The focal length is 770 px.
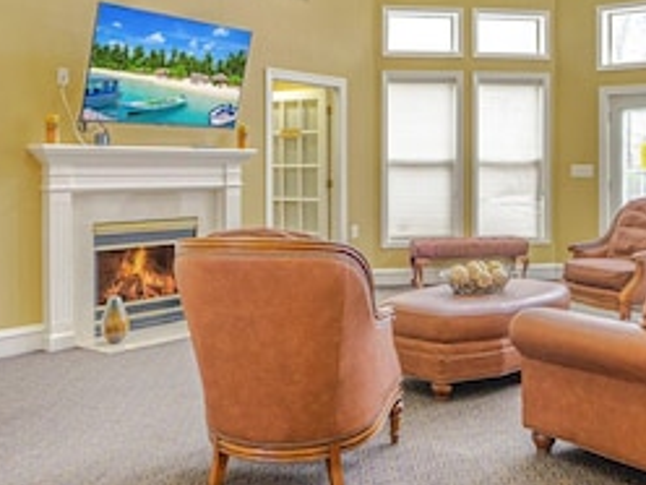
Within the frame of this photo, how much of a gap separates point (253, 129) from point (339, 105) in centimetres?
120

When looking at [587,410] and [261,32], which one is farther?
[261,32]

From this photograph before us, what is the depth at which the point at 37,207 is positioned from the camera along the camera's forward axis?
18.9ft

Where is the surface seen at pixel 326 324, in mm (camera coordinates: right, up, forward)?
(34, -293, 2929)

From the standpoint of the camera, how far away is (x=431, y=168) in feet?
27.5

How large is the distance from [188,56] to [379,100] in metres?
2.59

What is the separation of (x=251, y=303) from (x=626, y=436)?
60.3 inches

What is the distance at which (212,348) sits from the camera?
310 cm

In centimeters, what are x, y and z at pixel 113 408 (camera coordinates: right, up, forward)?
(-107, -86, 448)

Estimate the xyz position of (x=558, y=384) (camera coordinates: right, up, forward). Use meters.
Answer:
(1.01, -0.60, 3.23)

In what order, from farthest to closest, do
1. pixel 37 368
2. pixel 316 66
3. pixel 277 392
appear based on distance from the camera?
pixel 316 66
pixel 37 368
pixel 277 392

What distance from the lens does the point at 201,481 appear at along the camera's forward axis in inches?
133

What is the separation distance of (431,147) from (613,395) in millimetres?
5644

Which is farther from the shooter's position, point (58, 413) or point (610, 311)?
point (610, 311)

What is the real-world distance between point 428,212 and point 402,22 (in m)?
2.13

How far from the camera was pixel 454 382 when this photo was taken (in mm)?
4374

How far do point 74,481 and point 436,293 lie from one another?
232 centimetres

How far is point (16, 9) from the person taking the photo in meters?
5.55

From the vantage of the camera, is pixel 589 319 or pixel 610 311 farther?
pixel 610 311

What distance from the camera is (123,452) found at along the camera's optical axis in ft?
12.4

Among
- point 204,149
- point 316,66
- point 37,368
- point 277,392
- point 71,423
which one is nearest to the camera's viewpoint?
point 277,392

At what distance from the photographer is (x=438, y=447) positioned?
359 cm

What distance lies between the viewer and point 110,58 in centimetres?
582
